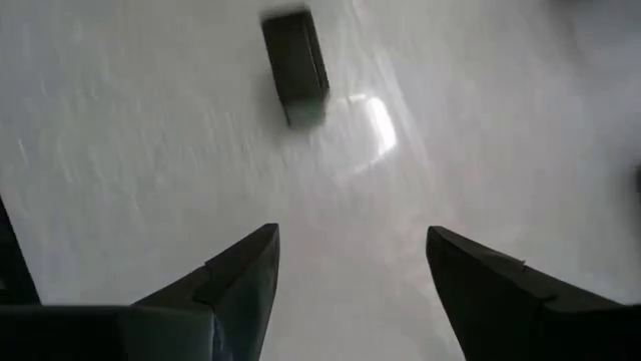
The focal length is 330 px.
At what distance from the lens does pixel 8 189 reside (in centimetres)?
27.4

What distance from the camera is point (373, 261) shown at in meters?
0.280

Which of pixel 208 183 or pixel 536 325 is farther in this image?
pixel 208 183

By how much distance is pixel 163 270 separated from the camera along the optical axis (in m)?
0.276

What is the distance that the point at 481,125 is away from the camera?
0.932ft

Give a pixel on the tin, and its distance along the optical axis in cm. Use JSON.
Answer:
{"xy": [295, 65], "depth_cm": 21.1}

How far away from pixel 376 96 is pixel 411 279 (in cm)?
16.2

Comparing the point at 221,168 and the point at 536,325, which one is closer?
the point at 536,325

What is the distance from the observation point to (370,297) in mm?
279

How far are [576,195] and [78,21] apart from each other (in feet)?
1.524

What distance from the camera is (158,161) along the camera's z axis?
0.910 feet

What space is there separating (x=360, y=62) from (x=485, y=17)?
0.120 m

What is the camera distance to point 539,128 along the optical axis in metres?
0.285

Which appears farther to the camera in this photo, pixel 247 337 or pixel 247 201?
pixel 247 201

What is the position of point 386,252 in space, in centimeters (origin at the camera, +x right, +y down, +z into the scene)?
(5.4, 6.0, 28.0)

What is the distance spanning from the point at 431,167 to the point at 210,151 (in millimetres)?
192

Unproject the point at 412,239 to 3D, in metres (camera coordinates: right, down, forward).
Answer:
(0.077, 0.049, 0.281)

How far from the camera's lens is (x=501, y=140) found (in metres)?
0.284
